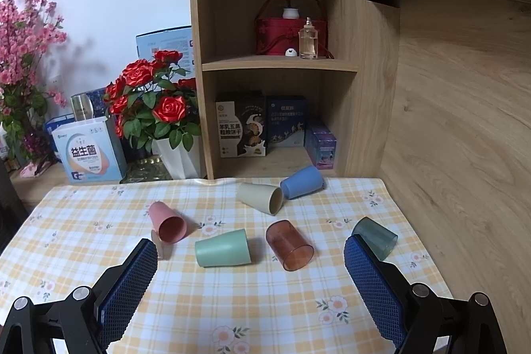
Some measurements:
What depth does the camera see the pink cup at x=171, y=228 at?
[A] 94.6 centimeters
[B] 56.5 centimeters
B
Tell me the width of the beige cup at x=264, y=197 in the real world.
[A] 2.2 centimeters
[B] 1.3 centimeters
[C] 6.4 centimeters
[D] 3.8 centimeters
C
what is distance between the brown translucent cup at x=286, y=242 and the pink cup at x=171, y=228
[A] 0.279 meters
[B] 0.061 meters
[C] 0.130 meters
A
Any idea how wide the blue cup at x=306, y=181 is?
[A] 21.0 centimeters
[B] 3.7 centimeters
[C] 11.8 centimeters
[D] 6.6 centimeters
D
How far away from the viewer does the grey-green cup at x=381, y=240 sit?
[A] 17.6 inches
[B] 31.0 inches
A
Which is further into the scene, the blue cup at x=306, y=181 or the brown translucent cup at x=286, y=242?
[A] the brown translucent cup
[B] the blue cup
B
